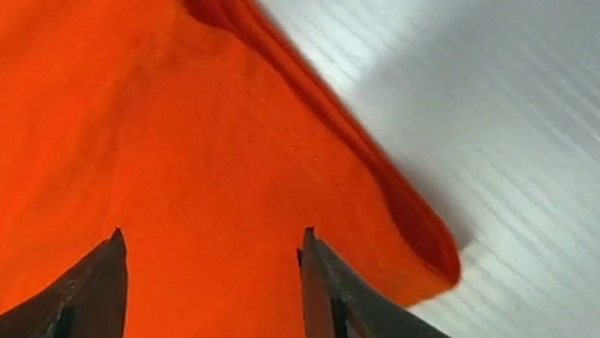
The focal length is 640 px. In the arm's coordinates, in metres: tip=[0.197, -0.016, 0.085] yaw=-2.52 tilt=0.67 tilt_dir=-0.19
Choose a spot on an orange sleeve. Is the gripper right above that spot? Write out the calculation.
Orange sleeve: at (12, 66)
Where the gripper would land: (324, 151)
Gap right in the picture: about -0.134 m
Gap up in the picture: about 0.014 m
Picture right, in the arm's axes = (cos(yaw), sin(yaw)) = (cos(-2.52), sin(-2.52)) = (-0.813, -0.582)
Picture up, in the arm's axes = (-sin(yaw), cos(yaw)) = (0.582, -0.813)
Move = gap right * picture right + gap up * picture up = -0.134 * (-0.813, -0.582) + 0.014 * (0.582, -0.813) = (0.117, 0.067) m
Goal = tip + move = (0.197, -0.016) + (0.117, 0.067) = (0.314, 0.051) m
Length of the move = sqrt(0.117^2 + 0.067^2) = 0.135 m
Lined up (within 0.02 m)? 0.135 >= 0.02, so no
